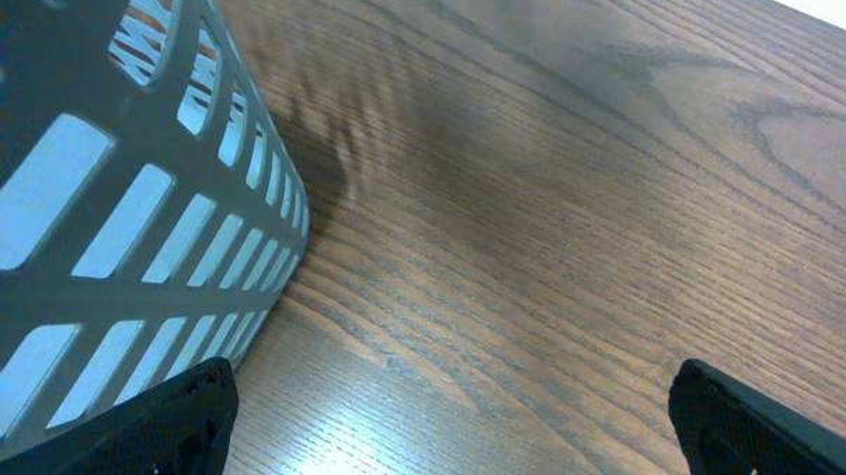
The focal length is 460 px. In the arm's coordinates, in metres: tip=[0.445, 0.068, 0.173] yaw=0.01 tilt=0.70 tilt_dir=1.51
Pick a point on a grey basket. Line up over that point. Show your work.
Grey basket: at (155, 203)
Where the gripper would land: (432, 354)
Offset right in the image: about -0.064 m
Offset up in the image: about 0.037 m
Image right, in the arm's axes = (cos(yaw), sin(yaw)) = (cos(0.01), sin(0.01)) = (1.000, 0.010)
Image up, in the arm's axes = (-sin(yaw), cos(yaw)) = (-0.010, 1.000)
Move = offset right * image right + offset up * image up = -0.064 * (1.000, 0.010) + 0.037 * (-0.010, 1.000) = (-0.064, 0.036) m
Goal = tip + move = (0.445, 0.068) + (-0.064, 0.036) = (0.381, 0.104) m
Length of the move = sqrt((-0.064)^2 + 0.036^2) = 0.073 m
Already lined up (within 0.02 m)? 0.073 >= 0.02, so no
